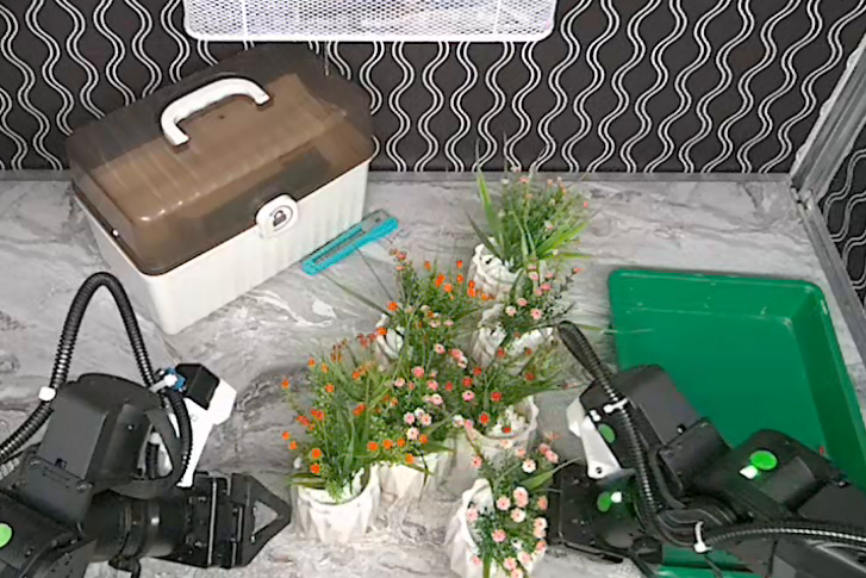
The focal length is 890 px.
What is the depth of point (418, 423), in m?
0.823
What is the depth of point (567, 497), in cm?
70.9
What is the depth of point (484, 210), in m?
1.032
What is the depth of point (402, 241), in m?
1.159
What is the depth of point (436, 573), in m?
0.895
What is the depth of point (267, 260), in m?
1.059
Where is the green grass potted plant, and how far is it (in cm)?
(531, 217), 102.0 cm
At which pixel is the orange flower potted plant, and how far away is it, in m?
(338, 440), 0.805 m
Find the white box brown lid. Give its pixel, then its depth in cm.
(191, 192), 92.2 cm
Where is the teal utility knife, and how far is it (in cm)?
(375, 228), 115.6 cm
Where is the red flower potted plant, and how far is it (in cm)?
(435, 300), 91.5 cm
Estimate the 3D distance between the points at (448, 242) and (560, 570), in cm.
43.5
